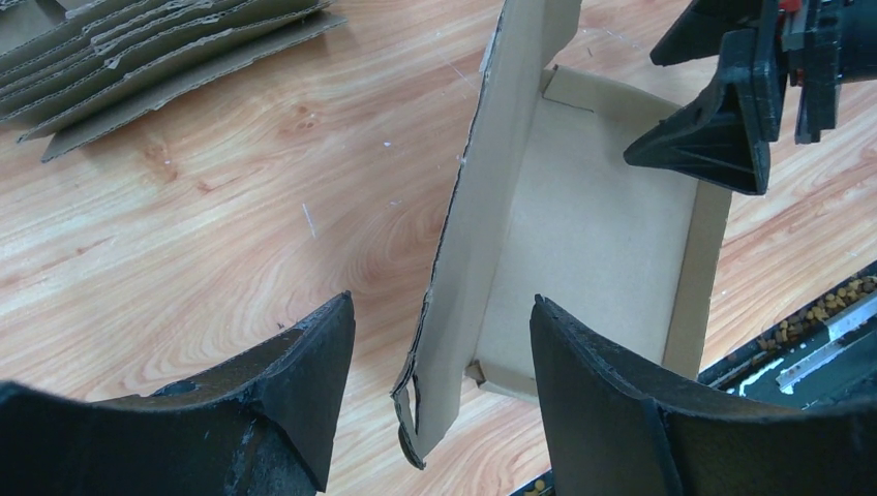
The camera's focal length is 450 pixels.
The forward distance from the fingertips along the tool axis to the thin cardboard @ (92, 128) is 11 cm.
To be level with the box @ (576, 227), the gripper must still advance 13 cm.
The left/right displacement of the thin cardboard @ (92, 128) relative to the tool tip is 18 cm left.
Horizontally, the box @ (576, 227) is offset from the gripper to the right.
